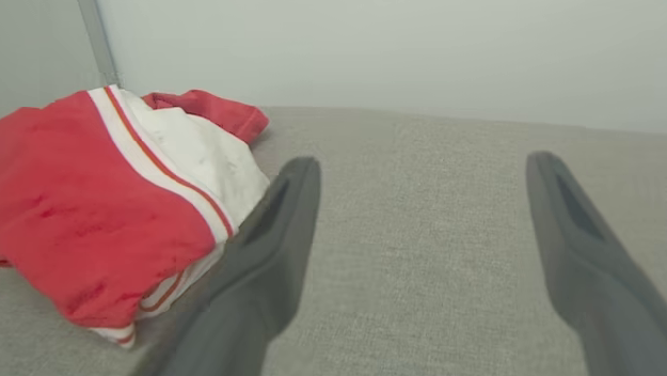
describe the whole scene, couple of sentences A bunched-up red and white cloth item sits on a grey, fabric-like surface at the left. Two dark grey gripper fingers reach in from the bottom, with nothing between them. A plain pale wall is behind, with a grey vertical strip near the left.
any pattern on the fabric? Yes, it has white bands with a thin red stripe running along them.
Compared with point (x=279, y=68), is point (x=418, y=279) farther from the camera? no
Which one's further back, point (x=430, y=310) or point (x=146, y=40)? point (x=146, y=40)
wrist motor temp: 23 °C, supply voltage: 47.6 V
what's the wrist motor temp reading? The wrist motor temp is 23 °C.
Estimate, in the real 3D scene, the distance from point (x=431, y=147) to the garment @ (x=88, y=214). 25.7 cm
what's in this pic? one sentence A crumpled red and white piece of fabric lies on a grey surface to the left of an open two-fingered gripper.
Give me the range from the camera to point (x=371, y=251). 33.4 cm
